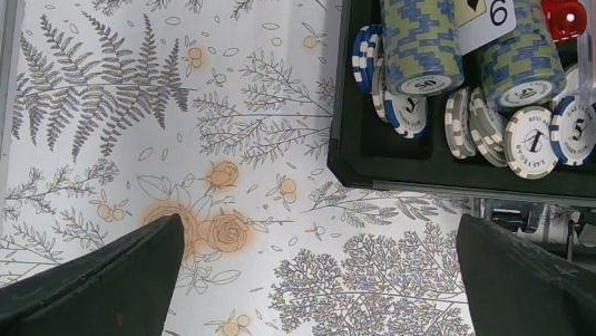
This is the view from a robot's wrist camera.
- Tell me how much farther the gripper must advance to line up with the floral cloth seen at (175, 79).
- 17.3 centimeters
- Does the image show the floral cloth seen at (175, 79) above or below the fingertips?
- above
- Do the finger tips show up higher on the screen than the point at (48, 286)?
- yes
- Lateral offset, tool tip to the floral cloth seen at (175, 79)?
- left by 10.3 centimeters
